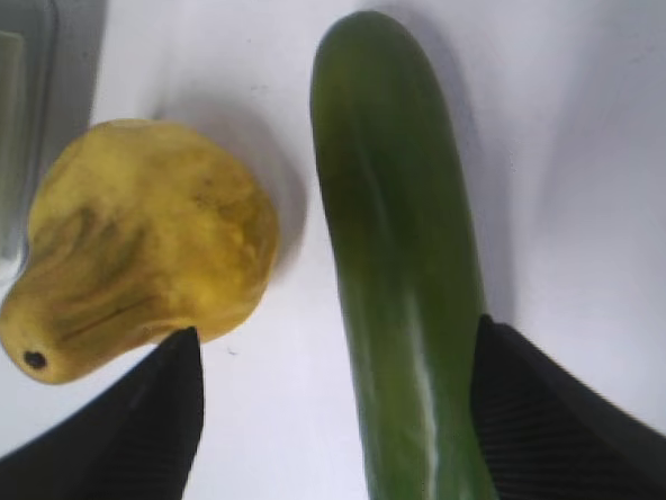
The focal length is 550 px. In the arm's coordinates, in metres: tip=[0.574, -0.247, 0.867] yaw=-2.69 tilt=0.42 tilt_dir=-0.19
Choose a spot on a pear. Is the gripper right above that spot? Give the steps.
Pear: pixel (151, 252)
Spot straight below the gripper: (374, 317)
Gap right in the image ≈ -0.056 m
Gap up in the image ≈ 0.018 m
Image right, in the arm's axes = (cos(yaw), sin(yaw)) = (cos(-2.69), sin(-2.69)) = (-0.900, -0.436)
Image up, in the arm's axes = (-sin(yaw), cos(yaw)) = (0.436, -0.900)
Move = gap right · image right + gap up · image up = -0.056 · (-0.900, -0.436) + 0.018 · (0.436, -0.900) = (0.058, 0.008) m
New position = tip + move = (0.574, -0.247) + (0.058, 0.008) = (0.632, -0.239) m
Distance to move = √(0.058² + 0.008²) = 0.059 m
Lined up (within 0.02 m)? 0.059 ≥ 0.02, so no
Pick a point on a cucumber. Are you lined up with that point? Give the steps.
Cucumber: pixel (397, 276)
Spot straight below the gripper: (374, 317)
Gap right in the image ≈ 0.007 m
Gap up in the image ≈ 0.011 m
Image right, in the arm's axes = (cos(yaw), sin(yaw)) = (cos(-2.69), sin(-2.69)) = (-0.900, -0.436)
Image up, in the arm's axes = (-sin(yaw), cos(yaw)) = (0.436, -0.900)
Move = gap right · image right + gap up · image up = 0.007 · (-0.900, -0.436) + 0.011 · (0.436, -0.900) = (-0.002, -0.013) m
New position = tip + move = (0.574, -0.247) + (-0.002, -0.013) = (0.572, -0.260) m
Distance to move = √((-0.002)² + (-0.013)²) = 0.013 m
Lined up (within 0.02 m)? 0.013 < 0.02, so yes
